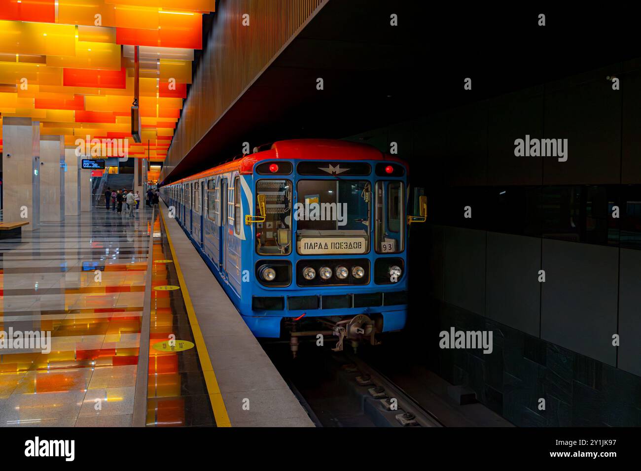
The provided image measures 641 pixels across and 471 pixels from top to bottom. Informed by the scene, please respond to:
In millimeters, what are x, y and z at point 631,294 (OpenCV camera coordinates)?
(3205, 612, 5949)

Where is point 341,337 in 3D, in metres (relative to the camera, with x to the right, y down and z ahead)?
(0.29, 1.36, 7.73)

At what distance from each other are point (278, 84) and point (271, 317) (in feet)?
10.3

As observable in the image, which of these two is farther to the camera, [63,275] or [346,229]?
[63,275]

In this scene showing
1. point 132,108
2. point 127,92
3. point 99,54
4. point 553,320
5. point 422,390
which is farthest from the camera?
point 127,92

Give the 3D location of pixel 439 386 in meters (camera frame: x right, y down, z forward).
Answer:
(1.96, 2.48, 9.50)

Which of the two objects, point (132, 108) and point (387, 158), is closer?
point (387, 158)

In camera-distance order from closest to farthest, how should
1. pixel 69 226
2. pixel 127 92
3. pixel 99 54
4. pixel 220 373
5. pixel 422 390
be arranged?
1. pixel 220 373
2. pixel 422 390
3. pixel 99 54
4. pixel 127 92
5. pixel 69 226

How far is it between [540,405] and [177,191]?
2728cm

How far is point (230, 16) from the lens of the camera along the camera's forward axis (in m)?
10.8

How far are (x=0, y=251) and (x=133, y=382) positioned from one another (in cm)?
1362

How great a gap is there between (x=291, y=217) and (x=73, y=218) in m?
31.0

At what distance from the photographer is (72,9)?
36.0 feet

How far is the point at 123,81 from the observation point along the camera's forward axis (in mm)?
16562

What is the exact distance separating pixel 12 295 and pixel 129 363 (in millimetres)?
5100

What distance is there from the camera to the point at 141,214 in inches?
1639

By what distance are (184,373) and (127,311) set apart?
387cm

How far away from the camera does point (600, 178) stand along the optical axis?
256 inches

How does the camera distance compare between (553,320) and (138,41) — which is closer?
(553,320)

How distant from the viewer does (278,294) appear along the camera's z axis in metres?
7.76

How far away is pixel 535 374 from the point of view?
738cm

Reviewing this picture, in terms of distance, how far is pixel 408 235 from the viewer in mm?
8297

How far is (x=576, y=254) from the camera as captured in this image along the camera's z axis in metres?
6.81
